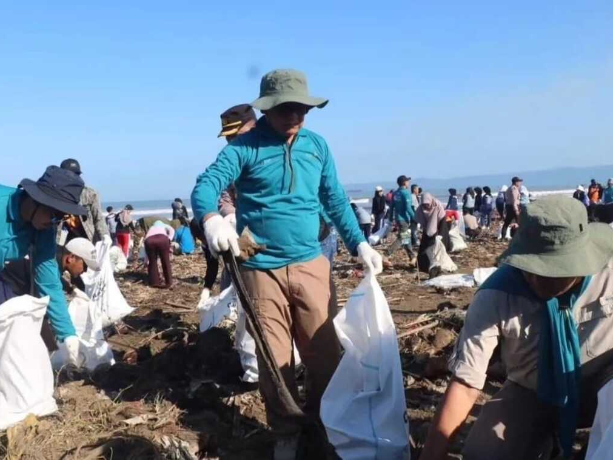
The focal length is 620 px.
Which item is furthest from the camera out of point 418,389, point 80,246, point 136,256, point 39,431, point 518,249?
point 136,256

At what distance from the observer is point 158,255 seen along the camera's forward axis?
897 cm

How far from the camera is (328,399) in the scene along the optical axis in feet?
9.18

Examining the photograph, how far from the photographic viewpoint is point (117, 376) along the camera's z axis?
13.8ft

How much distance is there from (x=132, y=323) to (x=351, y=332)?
148 inches

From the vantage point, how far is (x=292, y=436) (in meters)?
2.95

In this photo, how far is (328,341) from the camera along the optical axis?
3.15 metres

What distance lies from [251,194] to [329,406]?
42.1 inches

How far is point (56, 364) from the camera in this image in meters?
4.12

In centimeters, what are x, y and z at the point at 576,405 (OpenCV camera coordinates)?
(100, 65, 231)

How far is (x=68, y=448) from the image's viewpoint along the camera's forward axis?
3.07m

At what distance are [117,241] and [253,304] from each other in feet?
32.7

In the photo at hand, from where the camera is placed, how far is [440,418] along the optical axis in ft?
7.27

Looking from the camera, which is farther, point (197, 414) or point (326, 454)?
point (197, 414)

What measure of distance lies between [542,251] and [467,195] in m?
19.3

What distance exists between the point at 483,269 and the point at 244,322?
3912 mm

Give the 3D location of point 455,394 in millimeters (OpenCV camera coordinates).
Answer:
(534, 590, 2232)

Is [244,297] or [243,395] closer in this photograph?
[244,297]

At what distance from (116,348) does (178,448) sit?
7.66 ft

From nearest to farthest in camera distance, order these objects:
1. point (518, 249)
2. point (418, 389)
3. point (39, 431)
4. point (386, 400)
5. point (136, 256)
point (518, 249) → point (386, 400) → point (39, 431) → point (418, 389) → point (136, 256)

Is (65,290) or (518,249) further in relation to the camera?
(65,290)

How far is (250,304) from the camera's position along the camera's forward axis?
9.55ft

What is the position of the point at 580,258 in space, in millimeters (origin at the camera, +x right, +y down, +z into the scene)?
(880, 90, 2004)
